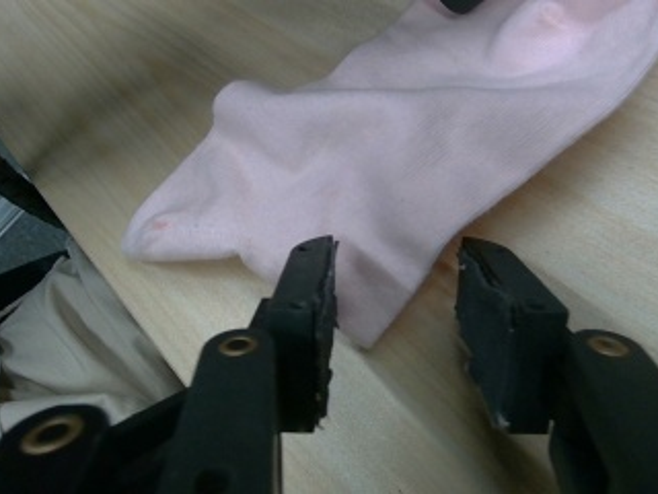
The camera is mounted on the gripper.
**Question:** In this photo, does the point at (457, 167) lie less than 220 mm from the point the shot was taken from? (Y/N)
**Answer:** Y

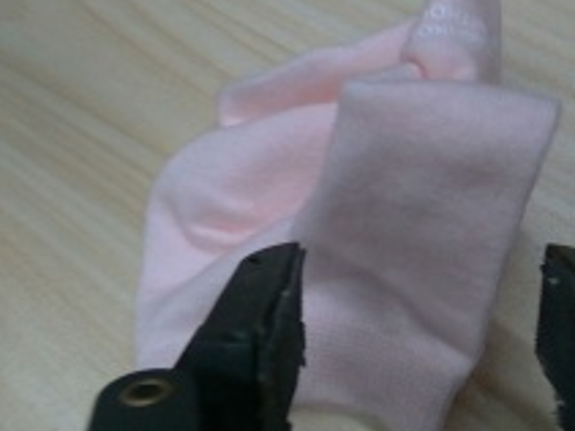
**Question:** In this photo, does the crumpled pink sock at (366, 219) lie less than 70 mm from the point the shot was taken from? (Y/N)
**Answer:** N

